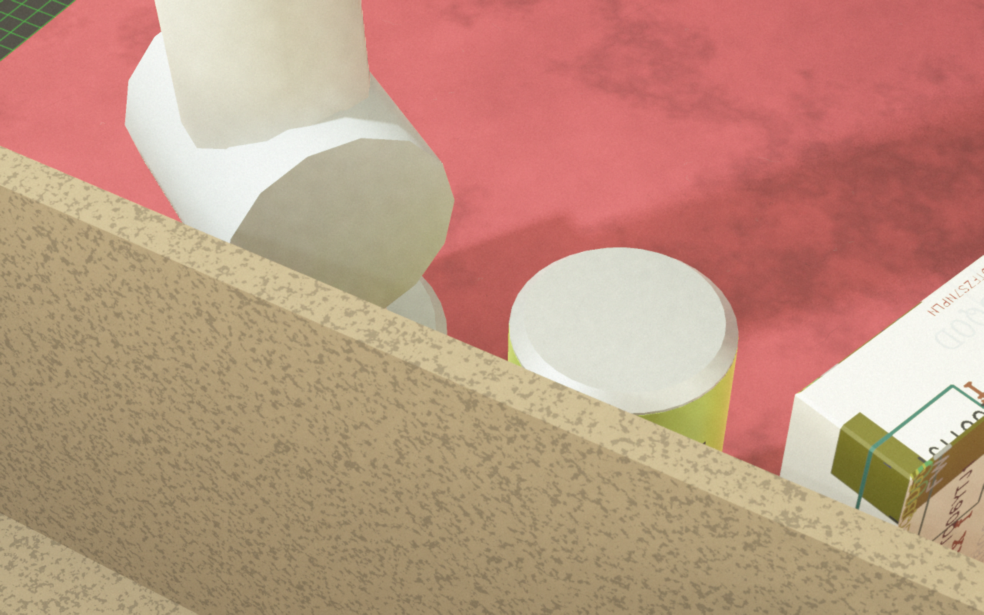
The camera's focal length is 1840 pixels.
Input: How far from the spot at (x=397, y=139) is the spot at (x=470, y=543)? (in centimetres)
Output: 13.0 centimetres
Input: Say the depth of the spot at (x=184, y=402). (in centimetres)
Output: 51.5 centimetres
Input: Check whether the distance from the camera to the spot at (x=560, y=274) is below 73 centimetres.
Output: Yep
Input: Using depth, how far is the spot at (x=711, y=180) from the spot at (x=314, y=391)? (in centimetres)
Output: 31.5 centimetres
Input: How much extra distance from the camera does the spot at (x=711, y=180) have compared with the spot at (x=64, y=427)? (in centimetres)
Output: 19.0 centimetres
